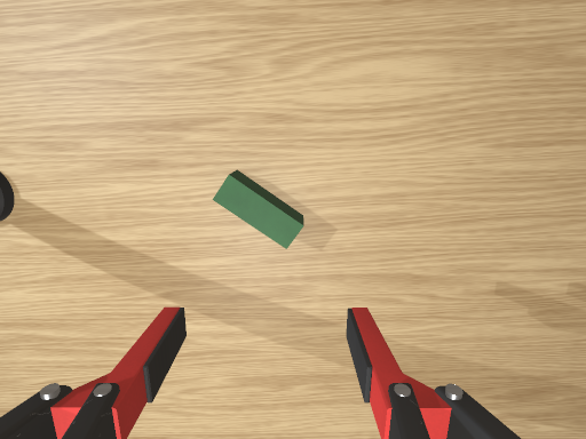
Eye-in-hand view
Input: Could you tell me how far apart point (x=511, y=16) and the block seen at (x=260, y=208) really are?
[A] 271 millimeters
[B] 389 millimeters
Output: B
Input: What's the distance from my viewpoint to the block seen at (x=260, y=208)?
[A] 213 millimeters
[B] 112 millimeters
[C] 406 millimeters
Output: C
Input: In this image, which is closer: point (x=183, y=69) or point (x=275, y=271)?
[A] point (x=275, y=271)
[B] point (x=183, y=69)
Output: B
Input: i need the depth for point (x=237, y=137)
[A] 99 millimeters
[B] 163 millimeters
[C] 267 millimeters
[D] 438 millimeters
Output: D
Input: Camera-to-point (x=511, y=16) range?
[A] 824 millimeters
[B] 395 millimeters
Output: B
